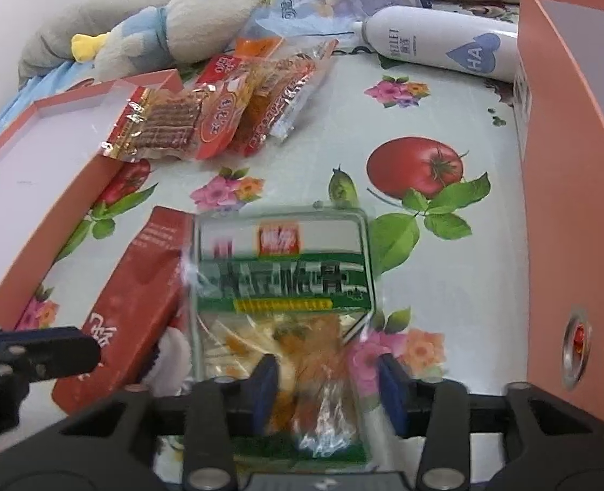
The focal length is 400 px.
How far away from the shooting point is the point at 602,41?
0.709ft

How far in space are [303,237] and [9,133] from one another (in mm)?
577

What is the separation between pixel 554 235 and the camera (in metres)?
0.147

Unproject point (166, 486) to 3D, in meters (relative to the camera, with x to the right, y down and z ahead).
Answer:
(-0.022, 0.037, 0.052)

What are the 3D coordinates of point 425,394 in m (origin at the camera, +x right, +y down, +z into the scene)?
(0.031, 0.037, 0.092)

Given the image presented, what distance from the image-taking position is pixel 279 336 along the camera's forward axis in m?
0.141

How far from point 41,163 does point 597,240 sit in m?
0.527

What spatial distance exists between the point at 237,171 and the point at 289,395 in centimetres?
21.3

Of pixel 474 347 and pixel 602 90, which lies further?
pixel 602 90

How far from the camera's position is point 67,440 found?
59 millimetres

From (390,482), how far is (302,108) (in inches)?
13.12

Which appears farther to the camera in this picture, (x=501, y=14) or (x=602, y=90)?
(x=501, y=14)

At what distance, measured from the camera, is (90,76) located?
1.894ft

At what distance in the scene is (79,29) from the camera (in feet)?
1.962

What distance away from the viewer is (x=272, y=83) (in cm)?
33.0

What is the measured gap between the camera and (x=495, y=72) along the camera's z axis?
0.306 metres

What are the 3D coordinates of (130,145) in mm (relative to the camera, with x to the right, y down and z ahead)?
(-153, -90, 326)

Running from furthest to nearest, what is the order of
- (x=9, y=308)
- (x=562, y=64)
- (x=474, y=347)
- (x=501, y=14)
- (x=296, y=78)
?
(x=501, y=14) > (x=296, y=78) > (x=9, y=308) > (x=474, y=347) > (x=562, y=64)

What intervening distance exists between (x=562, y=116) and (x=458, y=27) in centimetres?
22.1

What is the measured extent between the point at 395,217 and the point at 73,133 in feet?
1.375

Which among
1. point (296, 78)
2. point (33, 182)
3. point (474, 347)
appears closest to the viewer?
point (474, 347)

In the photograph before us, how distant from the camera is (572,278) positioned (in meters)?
0.115
